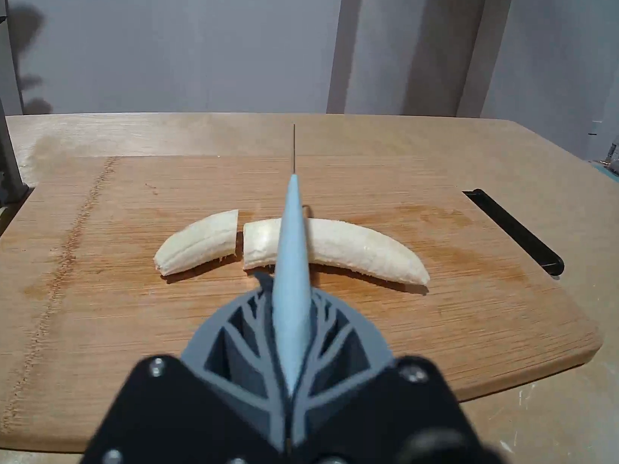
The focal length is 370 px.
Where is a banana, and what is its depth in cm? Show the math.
Position in the image: (207, 241)
Endpoints: (154, 257), (236, 229)
Size in pixels = √((236 − 154)² + (257 − 229)²) = 87 px
True size ≈ 5.0 cm
Depth = focal length × true size / size in pixels = 370 × 5.0 / 87 = 21.3 cm
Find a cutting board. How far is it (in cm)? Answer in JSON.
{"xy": [66, 303], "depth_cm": 18.7}
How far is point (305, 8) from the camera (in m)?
1.339
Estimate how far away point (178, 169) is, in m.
0.326
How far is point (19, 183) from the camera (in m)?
0.286
